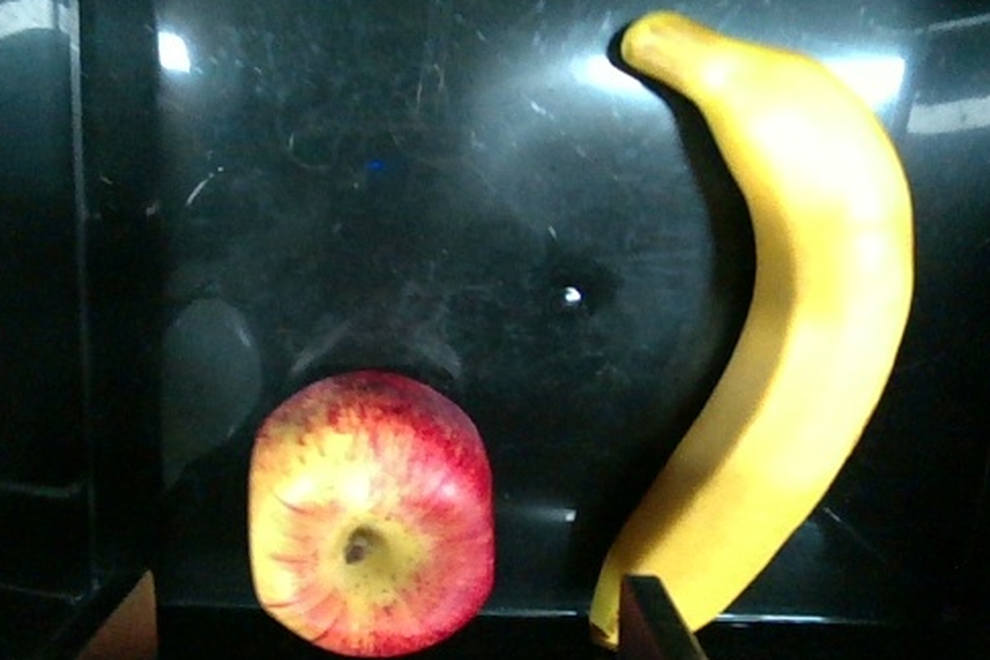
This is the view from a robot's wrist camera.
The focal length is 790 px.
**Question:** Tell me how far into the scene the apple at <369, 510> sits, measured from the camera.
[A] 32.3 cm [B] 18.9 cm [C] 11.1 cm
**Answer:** B

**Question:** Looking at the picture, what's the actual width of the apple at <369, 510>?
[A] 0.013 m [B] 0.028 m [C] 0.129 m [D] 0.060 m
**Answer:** D

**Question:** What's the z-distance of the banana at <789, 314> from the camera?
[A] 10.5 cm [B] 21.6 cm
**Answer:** B

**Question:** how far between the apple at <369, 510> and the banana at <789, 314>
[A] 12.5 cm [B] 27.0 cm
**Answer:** A

